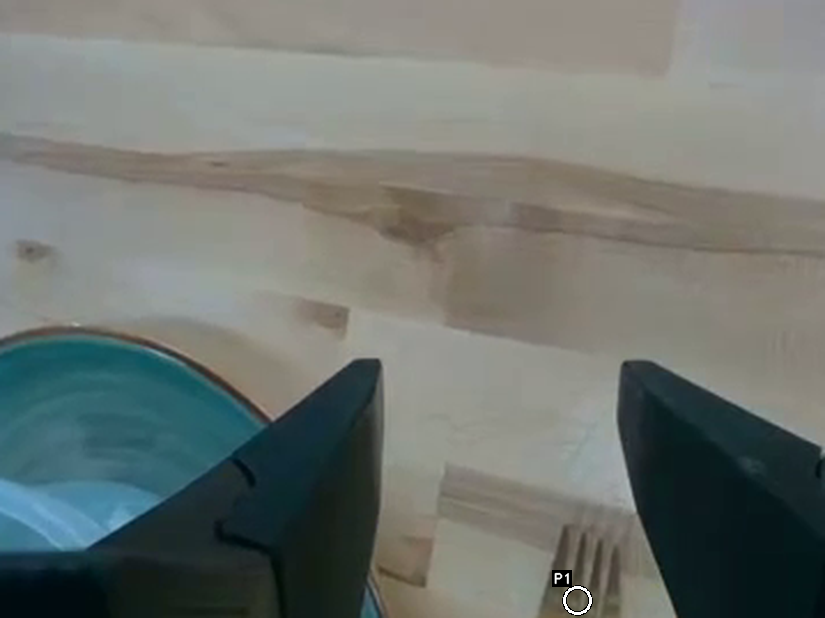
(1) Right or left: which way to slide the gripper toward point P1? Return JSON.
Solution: {"answer": "right"}
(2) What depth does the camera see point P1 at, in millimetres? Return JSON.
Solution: {"answer_mm": 230}
